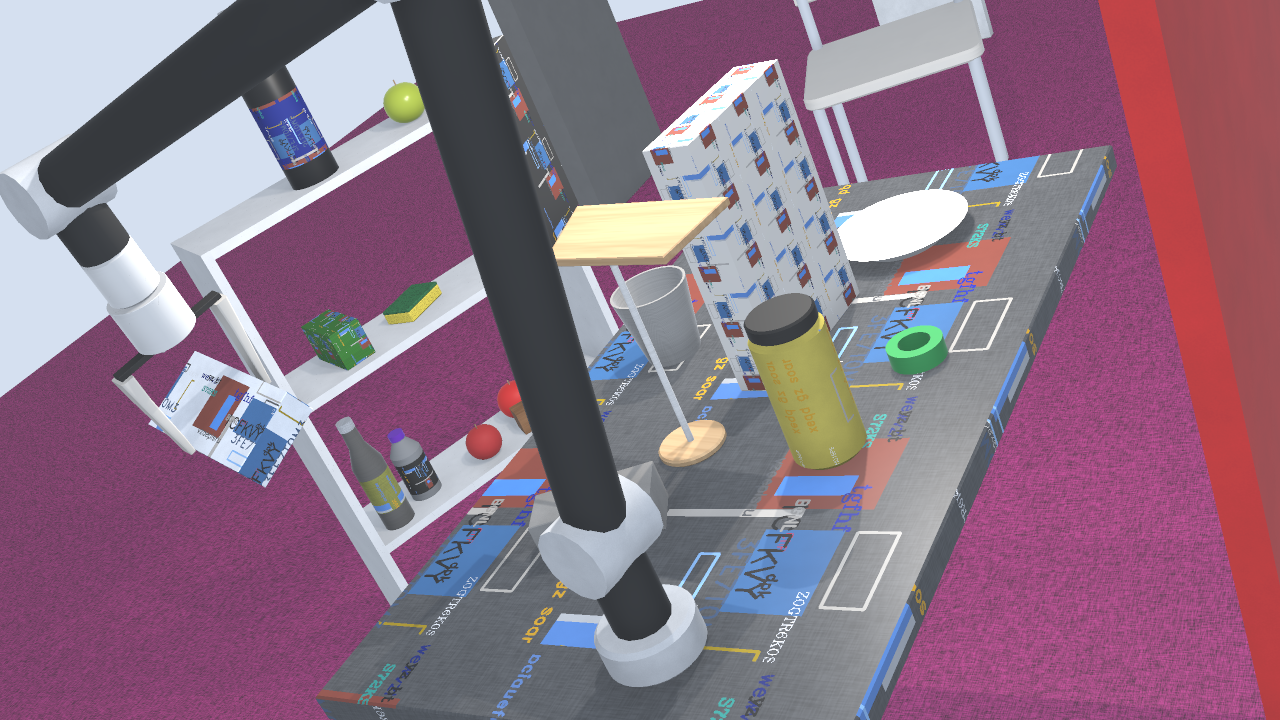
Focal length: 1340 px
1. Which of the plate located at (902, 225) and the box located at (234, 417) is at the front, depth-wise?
box
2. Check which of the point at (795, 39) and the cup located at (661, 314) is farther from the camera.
point at (795, 39)
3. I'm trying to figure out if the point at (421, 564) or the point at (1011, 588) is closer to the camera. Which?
point at (1011, 588)
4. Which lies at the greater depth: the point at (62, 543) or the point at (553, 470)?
point at (62, 543)
